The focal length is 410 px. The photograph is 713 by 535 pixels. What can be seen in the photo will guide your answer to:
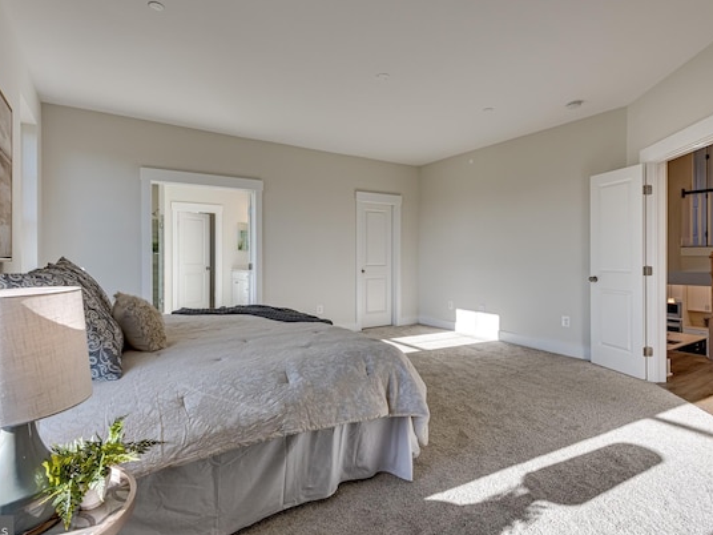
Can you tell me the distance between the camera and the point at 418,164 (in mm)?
6533

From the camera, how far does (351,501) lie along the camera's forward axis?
194 centimetres

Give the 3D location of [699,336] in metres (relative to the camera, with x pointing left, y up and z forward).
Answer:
(-4.43, -0.89, 5.44)

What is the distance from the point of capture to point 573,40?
2.79m

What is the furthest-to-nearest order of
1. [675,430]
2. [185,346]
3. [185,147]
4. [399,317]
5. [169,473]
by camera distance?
[399,317]
[185,147]
[675,430]
[185,346]
[169,473]

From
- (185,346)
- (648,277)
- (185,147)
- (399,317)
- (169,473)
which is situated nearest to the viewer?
(169,473)

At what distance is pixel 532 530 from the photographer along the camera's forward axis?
174cm

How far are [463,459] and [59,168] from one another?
423cm

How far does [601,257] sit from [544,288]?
817 millimetres

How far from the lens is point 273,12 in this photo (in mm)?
2404

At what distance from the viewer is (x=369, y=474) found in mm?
2122

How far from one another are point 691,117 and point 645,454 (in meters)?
2.48

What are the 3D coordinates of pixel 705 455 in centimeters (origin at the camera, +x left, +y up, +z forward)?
(-197, -106, 238)

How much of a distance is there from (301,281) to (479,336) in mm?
2530

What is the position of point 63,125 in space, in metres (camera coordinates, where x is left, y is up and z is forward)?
(2.79, 1.35, 3.82)

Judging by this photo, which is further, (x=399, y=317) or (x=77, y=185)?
(x=399, y=317)

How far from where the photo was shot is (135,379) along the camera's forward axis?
1581 mm

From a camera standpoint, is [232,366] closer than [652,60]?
Yes

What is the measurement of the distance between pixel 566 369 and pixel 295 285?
10.5ft

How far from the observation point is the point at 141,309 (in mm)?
2006

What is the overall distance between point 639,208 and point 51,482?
447 centimetres

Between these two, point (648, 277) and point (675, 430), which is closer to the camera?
point (675, 430)

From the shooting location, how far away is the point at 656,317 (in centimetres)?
377
